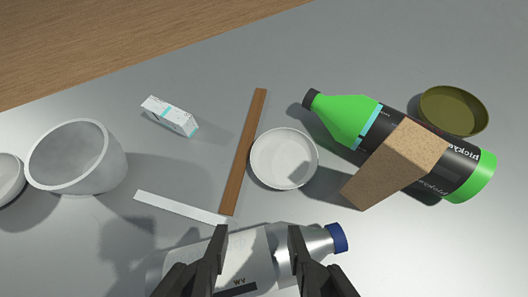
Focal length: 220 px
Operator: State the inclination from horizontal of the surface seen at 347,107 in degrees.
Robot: around 32°
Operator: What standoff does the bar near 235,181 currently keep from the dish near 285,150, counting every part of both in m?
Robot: around 0.008 metres
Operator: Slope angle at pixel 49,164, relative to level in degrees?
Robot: around 82°
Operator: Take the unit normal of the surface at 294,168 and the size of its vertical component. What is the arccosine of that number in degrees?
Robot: around 0°
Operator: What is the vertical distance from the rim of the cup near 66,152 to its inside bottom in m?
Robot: around 0.060 metres
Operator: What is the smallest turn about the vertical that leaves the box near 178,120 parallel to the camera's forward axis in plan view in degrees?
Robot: around 56°
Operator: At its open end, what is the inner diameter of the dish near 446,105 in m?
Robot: around 0.086 metres
